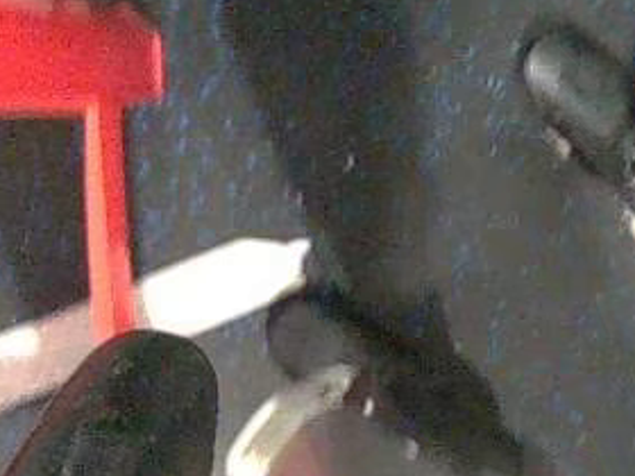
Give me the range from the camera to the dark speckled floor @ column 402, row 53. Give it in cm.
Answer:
About 64.6 cm from the camera.
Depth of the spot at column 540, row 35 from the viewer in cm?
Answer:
Estimated at 64.7 cm.
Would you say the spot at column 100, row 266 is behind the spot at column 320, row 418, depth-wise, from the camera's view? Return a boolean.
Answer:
true
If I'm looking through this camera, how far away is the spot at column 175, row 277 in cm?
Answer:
Roughly 64.5 cm.
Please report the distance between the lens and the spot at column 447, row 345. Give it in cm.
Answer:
The camera is 65.4 cm from the spot at column 447, row 345.
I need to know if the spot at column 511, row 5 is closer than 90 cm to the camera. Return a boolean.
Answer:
true
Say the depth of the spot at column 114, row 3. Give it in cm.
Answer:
Approximately 63.0 cm.
